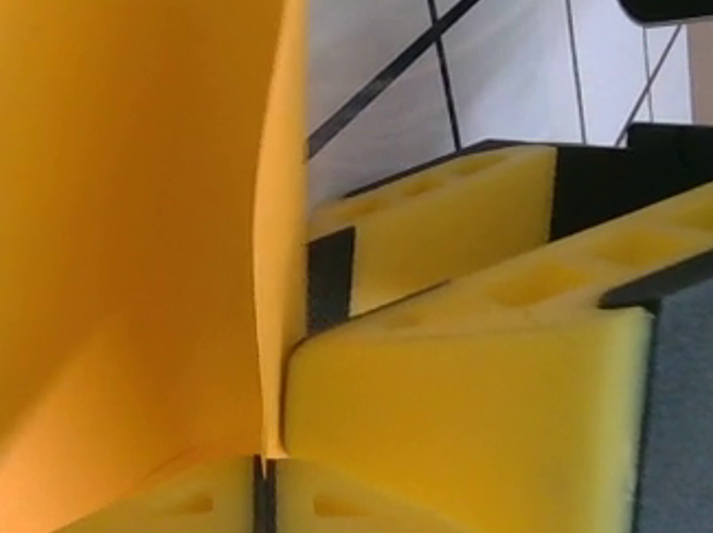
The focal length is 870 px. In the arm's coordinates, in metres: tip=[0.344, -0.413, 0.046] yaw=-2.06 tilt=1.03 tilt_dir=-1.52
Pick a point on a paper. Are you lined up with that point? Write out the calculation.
Paper: pixel (40, 51)
Going straight down, the gripper lands at: (62, 450)
Error right in the picture ≈ -0.005 m
Error up in the picture ≈ 0.050 m
Picture right, in the arm's axes = (cos(yaw), sin(yaw)) = (cos(-2.06), sin(-2.06)) = (-0.470, -0.883)
Picture up, in the arm's axes = (-sin(yaw), cos(yaw)) = (0.883, -0.470)
Move = error right × picture right + error up × picture up = -0.005 × (-0.470, -0.883) + 0.050 × (0.883, -0.470) = (0.046, -0.019) m
New position = tip + move = (0.344, -0.413) + (0.046, -0.019) = (0.390, -0.432) m
Distance to move = √(0.046² + (-0.019)²) = 0.050 m
Lined up (within 0.02 m)? 0.050 ≥ 0.02, so no
